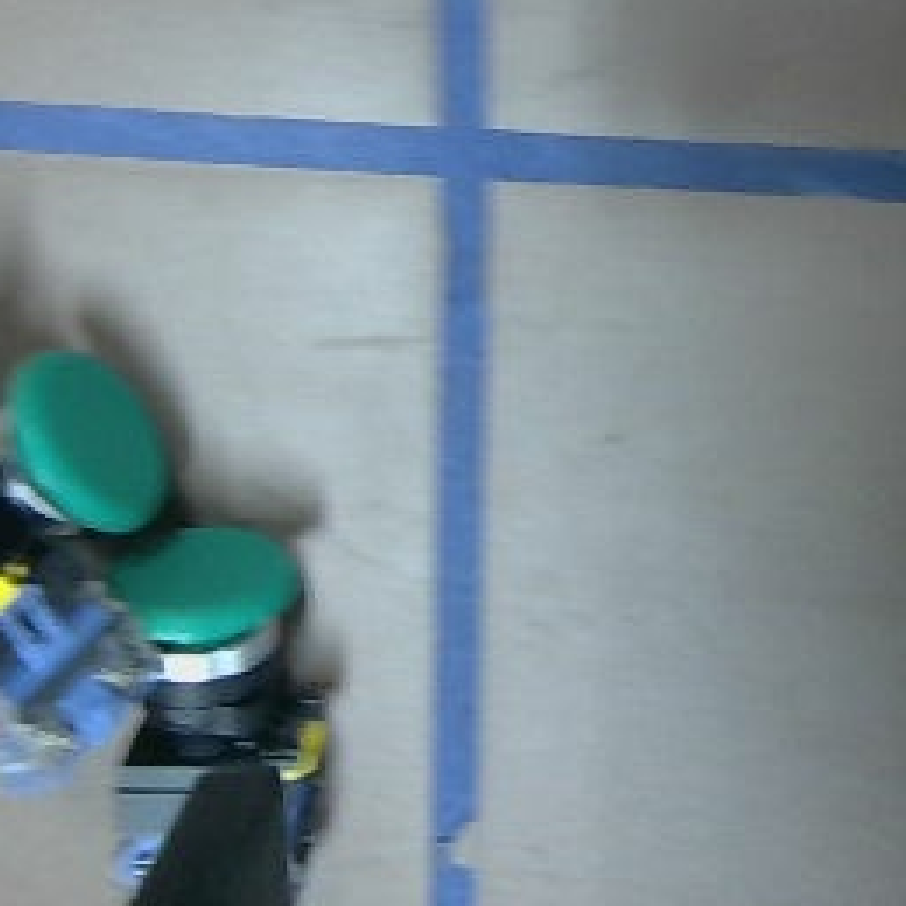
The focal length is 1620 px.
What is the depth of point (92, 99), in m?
0.322
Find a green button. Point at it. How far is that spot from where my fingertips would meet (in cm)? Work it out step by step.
Where the fingertips would meet: pixel (768, 794), depth ≈ 16.0 cm
Green button: pixel (85, 435), depth ≈ 31.2 cm
Ahead = object depth − fingertip depth = 31.2 − 16.0 = 15.2 cm
Right of the fingertips ≈ -12.0 cm
Down from the fingertips ≈ -1.5 cm
Straight-line distance = √(ahead² + right² + down²) = √(15.2² + (-12.0)² + (-1.5)²) = 19.4 cm
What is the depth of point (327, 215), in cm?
32.6
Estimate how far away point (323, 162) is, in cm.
32.3
